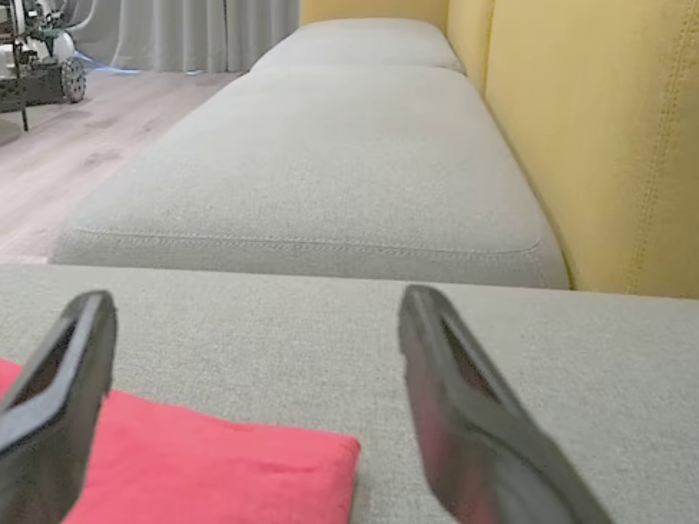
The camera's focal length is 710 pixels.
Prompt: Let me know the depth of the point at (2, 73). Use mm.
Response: About 2730 millimeters

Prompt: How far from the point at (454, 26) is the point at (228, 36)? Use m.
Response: About 1.800 meters

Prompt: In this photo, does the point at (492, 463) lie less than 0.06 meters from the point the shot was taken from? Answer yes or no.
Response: No

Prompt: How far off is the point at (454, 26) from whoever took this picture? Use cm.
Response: About 222.7 centimeters

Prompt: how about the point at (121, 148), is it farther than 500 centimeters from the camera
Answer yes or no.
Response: No

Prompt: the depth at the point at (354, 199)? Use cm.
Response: About 76.7 centimeters

